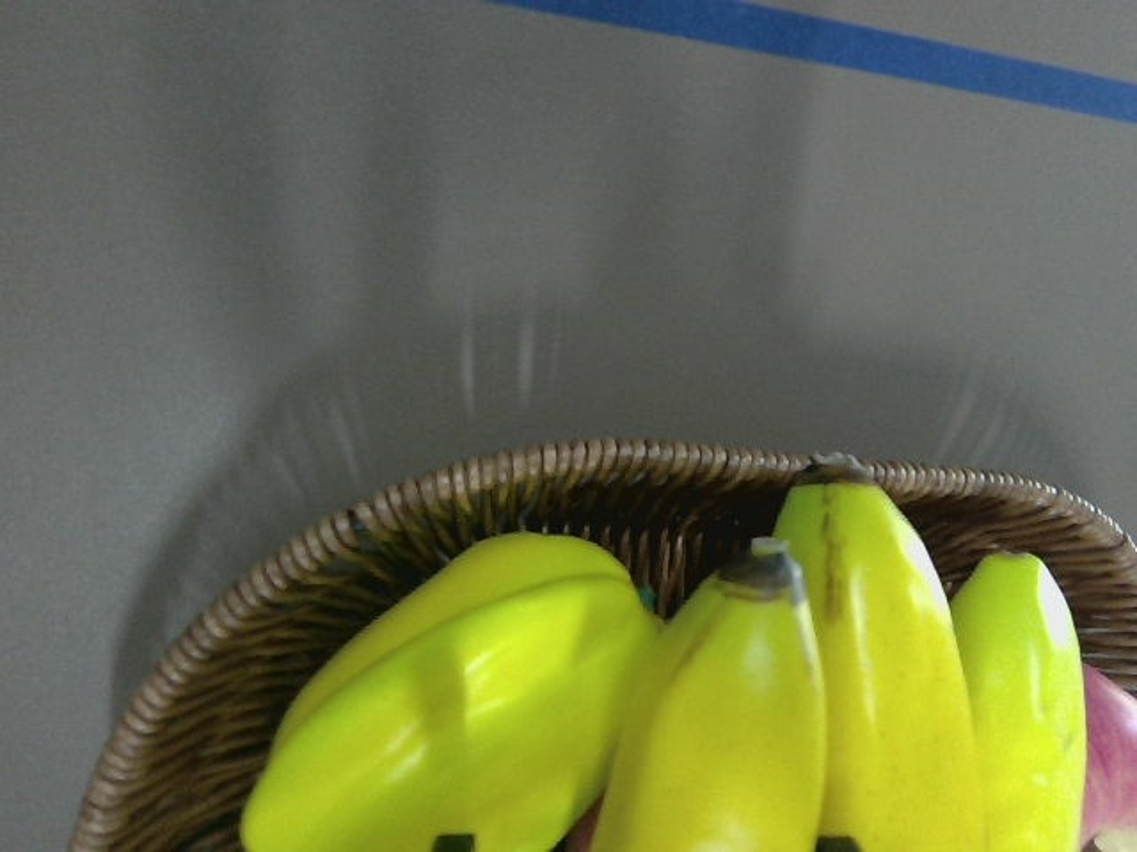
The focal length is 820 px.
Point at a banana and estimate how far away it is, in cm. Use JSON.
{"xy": [720, 749], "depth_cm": 13.7}
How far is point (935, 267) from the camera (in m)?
0.234
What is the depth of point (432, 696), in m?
0.163
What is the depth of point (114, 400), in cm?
18.5
